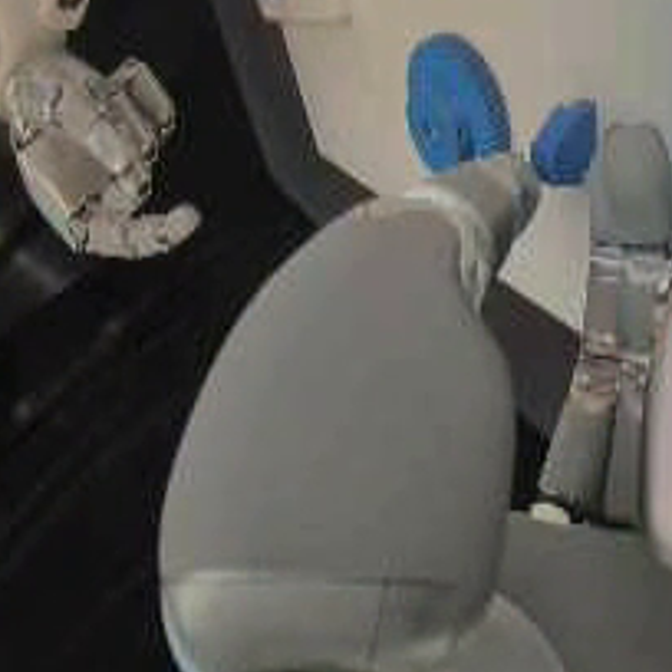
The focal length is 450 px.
I need to know if the gear @ (x=456, y=93) is closer than 7 centimetres to the camera.
1: No 2: Yes
1
Let me know the depth of the spot at (x=370, y=90).
1: 8.7 centimetres 2: 15.1 centimetres 3: 26.3 centimetres
3
Estimate depth: the spot at (x=535, y=93).
1: 14.2 centimetres 2: 25.7 centimetres 3: 46.7 centimetres 4: 7.8 centimetres
1
From the camera's point of view, which is nearer: the spot at (x=367, y=28) or the spot at (x=568, y=172)?
1: the spot at (x=367, y=28) 2: the spot at (x=568, y=172)
2
For the spot at (x=370, y=166) and the spot at (x=604, y=57), whose distance to the camera is larger?
1: the spot at (x=370, y=166) 2: the spot at (x=604, y=57)
1
How far off is the spot at (x=311, y=41) from whoever took this picture?
1: 18.4 centimetres 2: 31.1 centimetres
2
